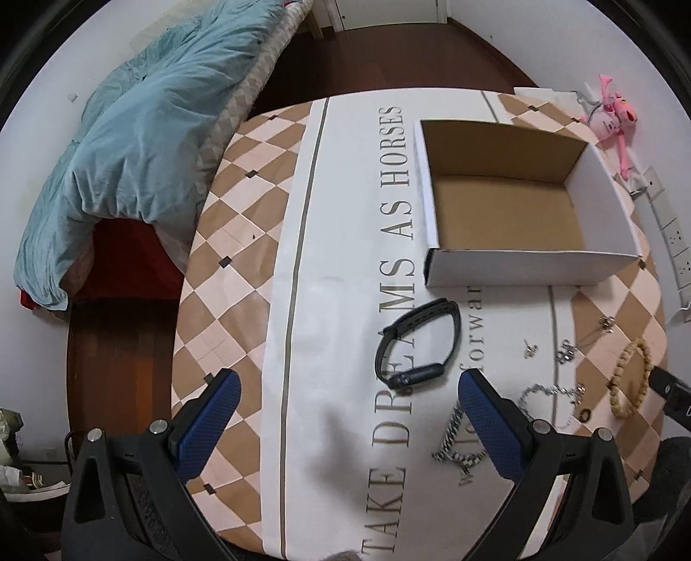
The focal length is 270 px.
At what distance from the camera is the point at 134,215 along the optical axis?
266 mm

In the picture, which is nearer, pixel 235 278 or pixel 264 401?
pixel 264 401

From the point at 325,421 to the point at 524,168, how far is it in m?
0.296

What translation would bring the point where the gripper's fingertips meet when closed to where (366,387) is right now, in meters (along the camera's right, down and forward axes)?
(0.015, 0.037, 0.063)

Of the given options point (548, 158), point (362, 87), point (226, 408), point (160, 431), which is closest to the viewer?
point (160, 431)

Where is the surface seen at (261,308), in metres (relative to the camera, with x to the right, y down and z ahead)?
(-0.078, 0.014, 0.232)

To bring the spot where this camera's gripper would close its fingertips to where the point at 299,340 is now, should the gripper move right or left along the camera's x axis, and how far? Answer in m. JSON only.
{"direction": "left", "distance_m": 0.040}

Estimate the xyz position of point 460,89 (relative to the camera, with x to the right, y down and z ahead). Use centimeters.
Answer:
(16.3, -29.2, 27.1)

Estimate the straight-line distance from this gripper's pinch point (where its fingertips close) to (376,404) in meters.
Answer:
0.080

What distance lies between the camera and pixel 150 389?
0.734 m

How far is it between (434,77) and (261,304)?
1.367m

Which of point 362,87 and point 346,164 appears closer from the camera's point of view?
point 346,164

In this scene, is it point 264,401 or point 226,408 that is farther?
point 264,401

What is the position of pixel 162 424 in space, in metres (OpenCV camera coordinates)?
(-0.061, 0.043, 0.064)

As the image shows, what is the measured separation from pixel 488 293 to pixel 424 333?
6.3 cm

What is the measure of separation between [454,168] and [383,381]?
0.202 metres

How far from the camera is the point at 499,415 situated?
0.073m

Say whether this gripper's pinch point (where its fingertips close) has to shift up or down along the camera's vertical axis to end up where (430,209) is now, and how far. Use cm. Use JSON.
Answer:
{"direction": "up", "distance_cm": 8.5}

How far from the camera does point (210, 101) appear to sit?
32.9cm

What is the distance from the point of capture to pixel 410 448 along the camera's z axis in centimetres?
17.3

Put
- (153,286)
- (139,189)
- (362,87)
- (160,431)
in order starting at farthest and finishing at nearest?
(362,87) → (153,286) → (139,189) → (160,431)

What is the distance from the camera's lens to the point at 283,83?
3.746 feet

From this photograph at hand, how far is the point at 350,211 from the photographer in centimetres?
24.3

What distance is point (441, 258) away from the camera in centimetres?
15.0

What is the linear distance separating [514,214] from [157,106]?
46.6 cm

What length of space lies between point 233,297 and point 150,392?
869 mm

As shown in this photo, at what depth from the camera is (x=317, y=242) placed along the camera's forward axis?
23.9 centimetres
